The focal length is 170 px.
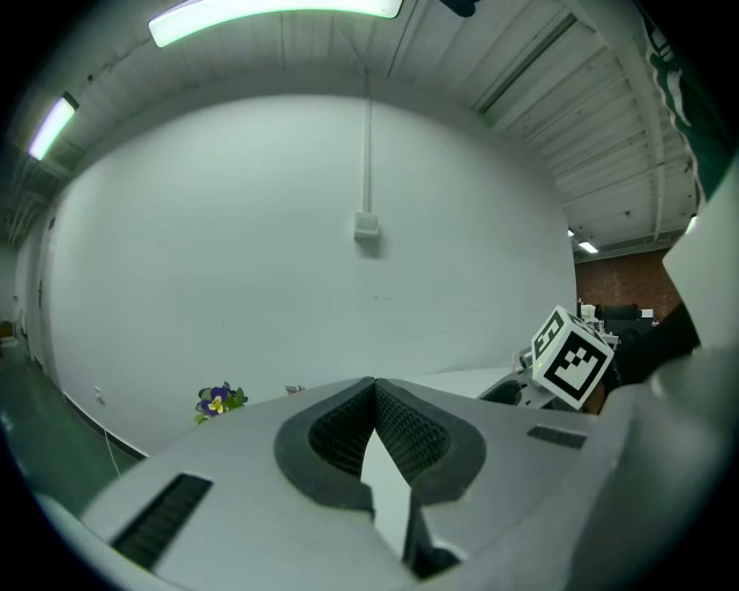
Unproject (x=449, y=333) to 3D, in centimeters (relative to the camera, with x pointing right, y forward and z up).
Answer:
(32.9, 69.8, -17.3)

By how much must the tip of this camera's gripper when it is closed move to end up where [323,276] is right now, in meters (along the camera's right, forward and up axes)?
(-0.178, 0.489, 0.110)

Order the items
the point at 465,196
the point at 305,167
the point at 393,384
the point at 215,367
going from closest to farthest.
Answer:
1. the point at 393,384
2. the point at 215,367
3. the point at 305,167
4. the point at 465,196

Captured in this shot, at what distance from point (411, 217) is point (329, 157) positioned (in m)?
0.436

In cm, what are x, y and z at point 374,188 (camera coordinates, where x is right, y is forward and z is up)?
(1.0, 65.6, 42.7)

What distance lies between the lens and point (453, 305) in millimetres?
708

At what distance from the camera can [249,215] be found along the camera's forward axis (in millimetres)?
546

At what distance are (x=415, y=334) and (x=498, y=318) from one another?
0.481 meters

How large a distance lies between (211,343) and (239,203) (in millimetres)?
539

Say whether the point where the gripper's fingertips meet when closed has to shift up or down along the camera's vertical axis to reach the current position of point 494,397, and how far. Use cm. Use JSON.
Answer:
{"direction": "down", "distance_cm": 10.9}

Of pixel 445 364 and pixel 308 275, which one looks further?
pixel 445 364

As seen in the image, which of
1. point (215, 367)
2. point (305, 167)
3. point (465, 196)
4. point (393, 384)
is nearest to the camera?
point (393, 384)

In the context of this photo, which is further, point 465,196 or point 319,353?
point 465,196

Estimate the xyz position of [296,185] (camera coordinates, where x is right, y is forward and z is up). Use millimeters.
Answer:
(-297, 588, 420)

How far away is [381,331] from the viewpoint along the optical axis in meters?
0.634

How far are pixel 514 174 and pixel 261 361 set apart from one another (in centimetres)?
181.8

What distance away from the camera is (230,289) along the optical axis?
0.523 meters

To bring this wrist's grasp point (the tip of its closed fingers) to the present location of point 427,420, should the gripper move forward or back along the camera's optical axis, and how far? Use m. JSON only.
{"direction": "back", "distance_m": 0.051}

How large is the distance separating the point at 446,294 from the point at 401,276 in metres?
0.217

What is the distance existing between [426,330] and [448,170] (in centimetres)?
80.7

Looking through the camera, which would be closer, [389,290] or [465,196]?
[389,290]

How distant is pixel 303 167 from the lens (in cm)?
59.6

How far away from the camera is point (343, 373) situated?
0.595 m

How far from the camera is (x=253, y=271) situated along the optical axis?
1.789 ft

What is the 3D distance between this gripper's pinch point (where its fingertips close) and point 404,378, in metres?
0.616

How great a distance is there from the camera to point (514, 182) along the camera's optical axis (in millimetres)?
886

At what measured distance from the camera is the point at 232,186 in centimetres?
53.0
